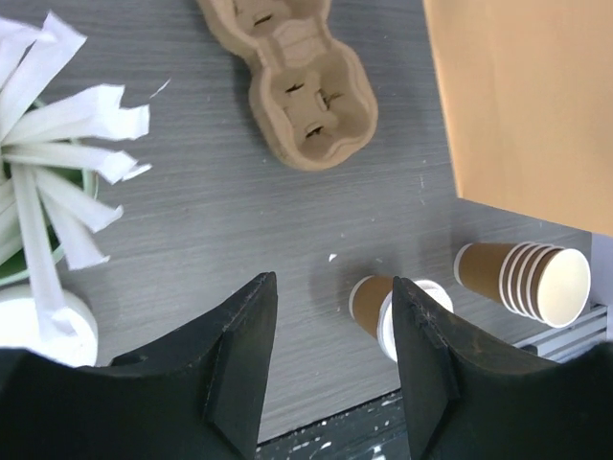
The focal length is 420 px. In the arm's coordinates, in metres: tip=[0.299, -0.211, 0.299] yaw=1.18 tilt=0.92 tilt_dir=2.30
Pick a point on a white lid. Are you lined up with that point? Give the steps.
White lid: pixel (0, 323)
Going straight down, the gripper lands at: (188, 232)
Gap right in the image ≈ -0.139 m
Gap up in the image ≈ -0.059 m
Image right, in the arm's axes = (cos(yaw), sin(yaw)) = (cos(1.18), sin(1.18)) = (0.381, 0.925)
Image up, in the arm's axes = (-sin(yaw), cos(yaw)) = (-0.925, 0.381)
Move = gap right × image right + gap up × image up = -0.139 × (0.381, 0.925) + (-0.059) × (-0.925, 0.381) = (0.002, -0.151) m
Target = tip + move = (0.299, -0.211) + (0.002, -0.151) = (0.301, -0.362) m
Length of the move = √(0.002² + (-0.151)²) = 0.151 m
Lined up (within 0.02 m)? 0.151 ≥ 0.02, so no
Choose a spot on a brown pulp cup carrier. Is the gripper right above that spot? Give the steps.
Brown pulp cup carrier: pixel (313, 103)
Going straight down, the gripper lands at: (188, 232)
Gap right in the image ≈ 0.113 m
Gap up in the image ≈ 0.127 m
Image right, in the arm's axes = (cos(yaw), sin(yaw)) = (cos(1.18), sin(1.18)) = (0.381, 0.925)
Image up, in the arm's axes = (-sin(yaw), cos(yaw)) = (-0.925, 0.381)
Move = gap right × image right + gap up × image up = 0.113 × (0.381, 0.925) + 0.127 × (-0.925, 0.381) = (-0.074, 0.153) m
Target = tip + move = (0.299, -0.211) + (-0.074, 0.153) = (0.225, -0.058) m
Length of the move = √((-0.074)² + 0.153²) = 0.170 m
Lined up (within 0.02 m)? 0.170 ≥ 0.02, so no
